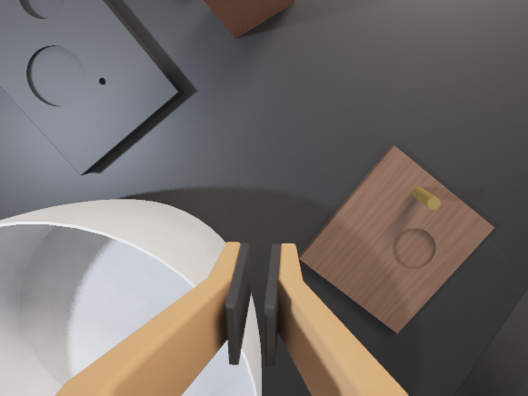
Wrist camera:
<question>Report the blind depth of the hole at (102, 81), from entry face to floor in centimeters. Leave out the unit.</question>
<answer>0.5</answer>
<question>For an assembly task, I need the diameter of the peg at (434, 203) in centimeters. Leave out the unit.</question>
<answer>1.0</answer>
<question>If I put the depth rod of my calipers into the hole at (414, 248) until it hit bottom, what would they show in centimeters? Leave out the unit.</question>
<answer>0.5</answer>
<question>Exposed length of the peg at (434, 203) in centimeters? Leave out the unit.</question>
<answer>4.0</answer>
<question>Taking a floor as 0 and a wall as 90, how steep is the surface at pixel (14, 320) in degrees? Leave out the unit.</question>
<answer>77</answer>
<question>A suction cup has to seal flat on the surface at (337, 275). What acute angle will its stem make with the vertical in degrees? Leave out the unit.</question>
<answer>0</answer>
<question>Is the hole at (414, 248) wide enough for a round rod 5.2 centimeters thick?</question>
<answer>no</answer>
